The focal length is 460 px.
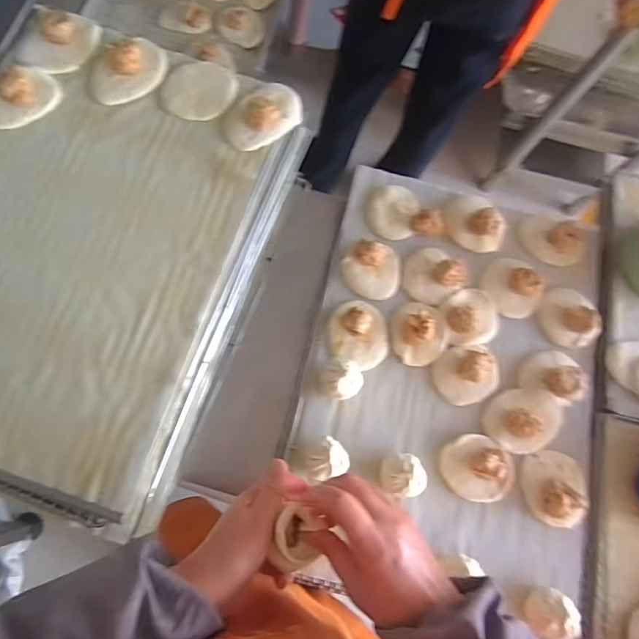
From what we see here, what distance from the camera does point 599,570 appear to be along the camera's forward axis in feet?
2.040

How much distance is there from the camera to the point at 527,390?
67.9 cm

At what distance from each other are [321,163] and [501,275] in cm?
80.0

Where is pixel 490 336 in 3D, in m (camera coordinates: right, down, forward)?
(0.245, 0.027, 0.709)

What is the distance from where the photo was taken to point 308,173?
1.378 metres

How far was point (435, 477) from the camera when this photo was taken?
630 mm

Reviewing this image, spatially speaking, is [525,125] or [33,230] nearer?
[33,230]

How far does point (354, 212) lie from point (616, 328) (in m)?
0.420

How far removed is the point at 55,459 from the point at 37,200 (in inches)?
12.52

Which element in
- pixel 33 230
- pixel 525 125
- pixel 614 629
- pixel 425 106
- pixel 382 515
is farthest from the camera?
pixel 525 125

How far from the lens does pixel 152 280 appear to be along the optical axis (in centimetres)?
55.1

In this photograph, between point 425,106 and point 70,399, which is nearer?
point 70,399

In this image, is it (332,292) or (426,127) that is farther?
(426,127)

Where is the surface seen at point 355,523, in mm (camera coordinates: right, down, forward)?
(25, 149, 335)

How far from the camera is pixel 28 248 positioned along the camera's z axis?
1.728 feet

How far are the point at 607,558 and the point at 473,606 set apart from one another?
42.1 centimetres

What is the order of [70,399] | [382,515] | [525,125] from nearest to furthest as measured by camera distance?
[382,515], [70,399], [525,125]

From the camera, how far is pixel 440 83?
1201mm

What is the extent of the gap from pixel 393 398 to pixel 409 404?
0.023 metres

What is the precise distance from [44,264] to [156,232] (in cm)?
13.9

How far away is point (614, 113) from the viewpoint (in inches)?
72.27

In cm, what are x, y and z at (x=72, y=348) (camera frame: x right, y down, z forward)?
(-28.6, 3.4, 50.2)

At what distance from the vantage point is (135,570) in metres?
0.302
